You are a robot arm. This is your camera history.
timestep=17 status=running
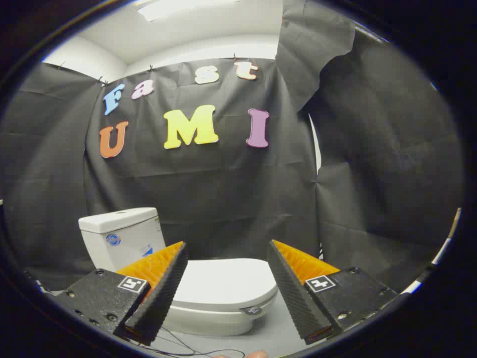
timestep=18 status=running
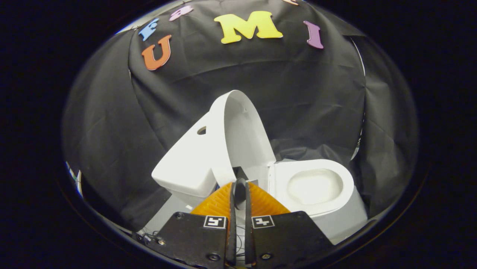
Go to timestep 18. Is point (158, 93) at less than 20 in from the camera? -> No
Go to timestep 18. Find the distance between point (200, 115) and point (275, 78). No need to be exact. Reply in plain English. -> The estimated distance from point (275, 78) to point (200, 115) is 22 in.
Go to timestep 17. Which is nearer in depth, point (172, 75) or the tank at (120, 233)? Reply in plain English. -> Between the tank at (120, 233) and point (172, 75), the nearer to the camera turns out to be the tank at (120, 233).
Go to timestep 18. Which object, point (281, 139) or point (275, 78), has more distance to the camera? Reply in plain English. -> Of point (281, 139) and point (275, 78), the one with the larger depth is point (281, 139).
